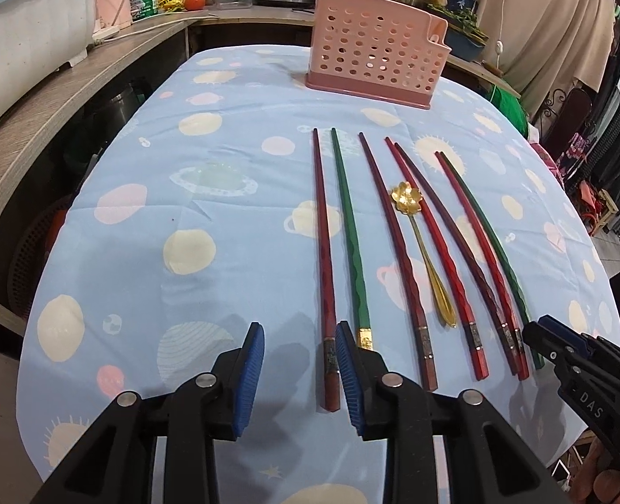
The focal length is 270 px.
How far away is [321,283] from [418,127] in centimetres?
24.9

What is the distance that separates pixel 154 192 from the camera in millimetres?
185

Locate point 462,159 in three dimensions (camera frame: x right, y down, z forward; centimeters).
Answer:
(17.9, -10.9, 27.0)

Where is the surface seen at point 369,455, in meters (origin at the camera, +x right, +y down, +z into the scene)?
(0.033, 0.107, 0.111)

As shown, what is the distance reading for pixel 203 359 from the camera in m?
0.13

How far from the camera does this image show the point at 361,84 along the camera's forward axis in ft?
1.01

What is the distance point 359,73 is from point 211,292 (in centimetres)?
31.9

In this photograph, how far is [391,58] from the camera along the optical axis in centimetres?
27.2

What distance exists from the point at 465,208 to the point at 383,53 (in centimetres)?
21.9

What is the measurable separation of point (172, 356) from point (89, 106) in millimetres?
579

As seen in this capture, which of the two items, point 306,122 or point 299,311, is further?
point 306,122

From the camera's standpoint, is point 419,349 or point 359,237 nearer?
point 419,349

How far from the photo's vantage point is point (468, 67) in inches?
24.29

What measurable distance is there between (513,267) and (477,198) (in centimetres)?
8.1

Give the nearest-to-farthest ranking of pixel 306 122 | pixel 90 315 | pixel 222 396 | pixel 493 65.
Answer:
pixel 222 396
pixel 90 315
pixel 306 122
pixel 493 65

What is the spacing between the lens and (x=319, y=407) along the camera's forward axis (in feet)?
0.41

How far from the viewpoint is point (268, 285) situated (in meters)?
0.16

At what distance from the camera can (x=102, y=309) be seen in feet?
0.43

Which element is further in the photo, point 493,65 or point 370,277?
point 493,65

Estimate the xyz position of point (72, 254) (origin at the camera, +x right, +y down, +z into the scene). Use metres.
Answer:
(-0.176, 0.001, 0.145)

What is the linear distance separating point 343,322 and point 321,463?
0.251ft

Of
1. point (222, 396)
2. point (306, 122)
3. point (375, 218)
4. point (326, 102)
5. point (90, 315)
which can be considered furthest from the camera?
point (326, 102)

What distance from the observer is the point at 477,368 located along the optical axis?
141 mm
